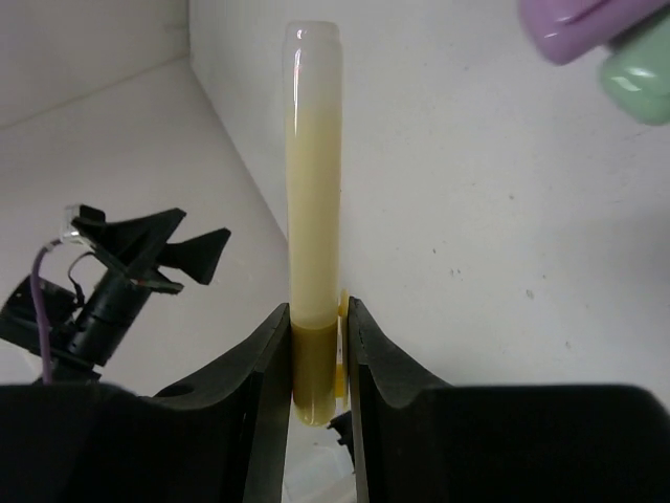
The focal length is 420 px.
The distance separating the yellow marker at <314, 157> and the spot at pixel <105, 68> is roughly 0.862 meters.
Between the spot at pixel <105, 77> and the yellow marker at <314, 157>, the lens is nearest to the yellow marker at <314, 157>.
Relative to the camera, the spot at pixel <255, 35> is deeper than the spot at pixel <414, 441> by 0.464 meters.
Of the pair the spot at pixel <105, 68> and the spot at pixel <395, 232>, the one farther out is the spot at pixel <105, 68>.
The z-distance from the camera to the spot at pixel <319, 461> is 0.581 meters.
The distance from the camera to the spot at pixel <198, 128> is 0.882 meters.
